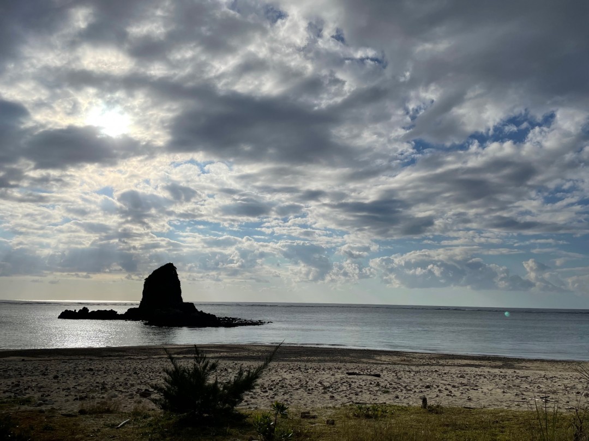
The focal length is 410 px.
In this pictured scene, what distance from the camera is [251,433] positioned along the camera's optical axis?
920 centimetres

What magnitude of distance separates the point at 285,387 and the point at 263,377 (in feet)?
9.90

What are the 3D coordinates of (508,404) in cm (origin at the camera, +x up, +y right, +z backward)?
(-654, 758, -1459)

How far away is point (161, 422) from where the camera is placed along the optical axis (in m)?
9.84

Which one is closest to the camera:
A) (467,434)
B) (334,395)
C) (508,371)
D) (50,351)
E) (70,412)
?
(467,434)

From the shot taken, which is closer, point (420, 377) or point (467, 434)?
point (467, 434)

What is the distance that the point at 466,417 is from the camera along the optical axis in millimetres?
11352

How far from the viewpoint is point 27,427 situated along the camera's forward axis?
884 centimetres

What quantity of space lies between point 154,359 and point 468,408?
21.9 m

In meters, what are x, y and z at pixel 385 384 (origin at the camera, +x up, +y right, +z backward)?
(-7.44, 4.14, -18.59)

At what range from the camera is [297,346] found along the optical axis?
141ft

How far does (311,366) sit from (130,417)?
53.4ft

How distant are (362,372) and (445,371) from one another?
18.6 ft

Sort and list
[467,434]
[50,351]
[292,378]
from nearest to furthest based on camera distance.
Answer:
[467,434]
[292,378]
[50,351]

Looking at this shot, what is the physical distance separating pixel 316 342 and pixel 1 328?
53564 millimetres

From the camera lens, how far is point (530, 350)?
46.3 metres

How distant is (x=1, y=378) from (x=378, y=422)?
17708 mm

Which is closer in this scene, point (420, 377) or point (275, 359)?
point (420, 377)

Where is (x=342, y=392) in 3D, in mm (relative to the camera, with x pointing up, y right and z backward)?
(-6899, 1935, -16469)

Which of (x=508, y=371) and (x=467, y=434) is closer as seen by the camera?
(x=467, y=434)

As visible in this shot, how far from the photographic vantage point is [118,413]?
10969mm

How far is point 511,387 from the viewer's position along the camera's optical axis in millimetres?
18641

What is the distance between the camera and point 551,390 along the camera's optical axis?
1786 cm
